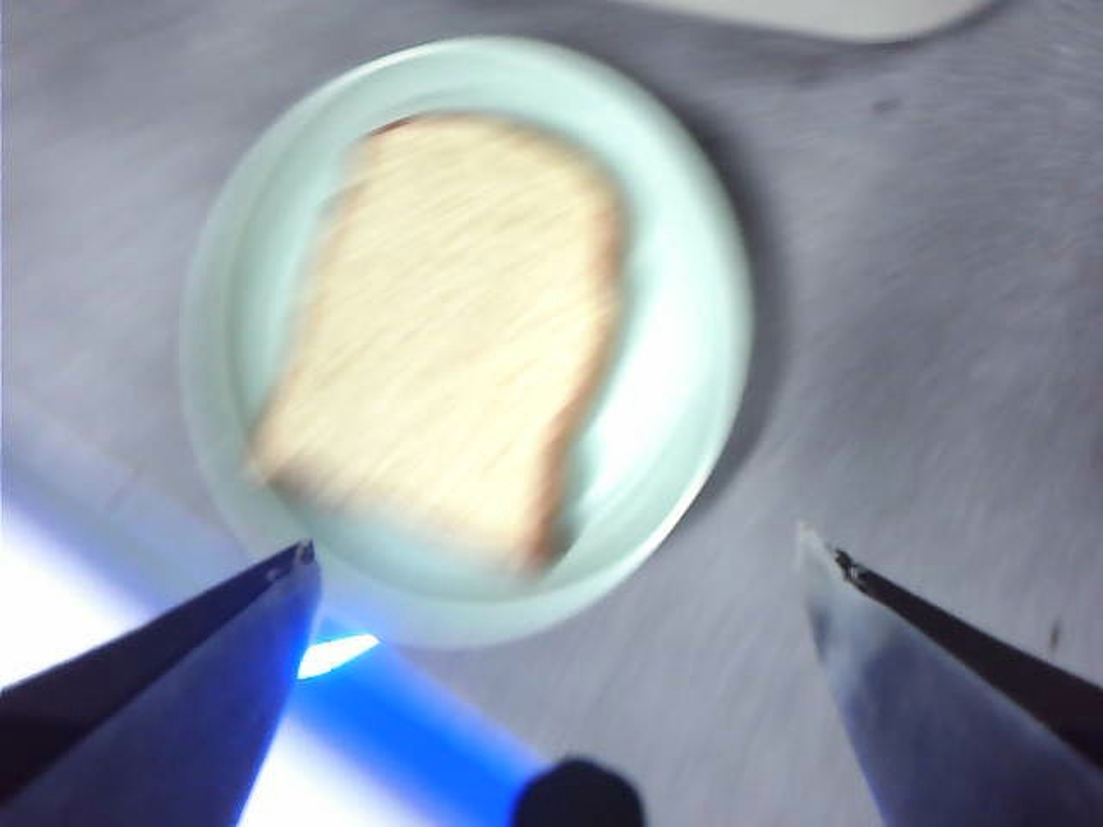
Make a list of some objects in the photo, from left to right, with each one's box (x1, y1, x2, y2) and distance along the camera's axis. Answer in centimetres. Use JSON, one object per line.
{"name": "light green plate", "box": [183, 38, 751, 646], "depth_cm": 25.8}
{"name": "bread slice", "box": [250, 115, 620, 569], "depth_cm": 26.6}

